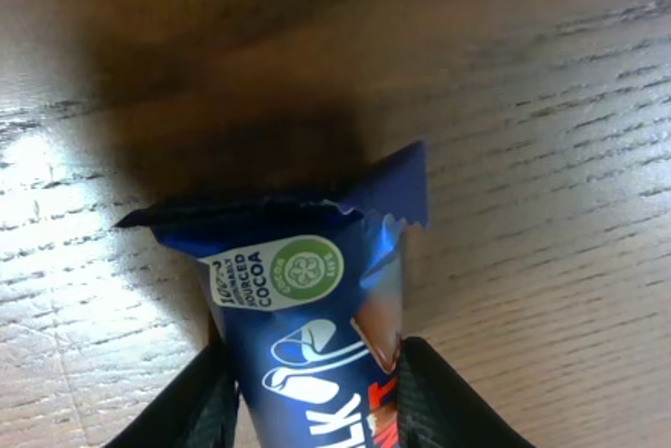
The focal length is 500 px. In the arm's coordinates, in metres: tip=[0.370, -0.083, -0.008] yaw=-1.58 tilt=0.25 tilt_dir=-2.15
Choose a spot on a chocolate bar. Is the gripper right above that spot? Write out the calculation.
Chocolate bar: pixel (280, 267)
Spot straight below the gripper: (306, 377)
Error right in the picture ≈ -0.006 m
Error up in the picture ≈ 0.035 m
Picture right, in the arm's axes = (cos(yaw), sin(yaw)) = (cos(-1.58), sin(-1.58)) = (-0.009, -1.000)
Picture up, in the arm's axes = (-sin(yaw), cos(yaw)) = (1.000, -0.009)
Move = error right × picture right + error up × picture up = -0.006 × (-0.009, -1.000) + 0.035 × (1.000, -0.009) = (0.035, 0.006) m
Goal = tip + move = (0.370, -0.083) + (0.035, 0.006) = (0.405, -0.077) m
Length of the move = √(0.035² + 0.006²) = 0.036 m
Lined up (within 0.02 m)? 0.036 ≥ 0.02, so no
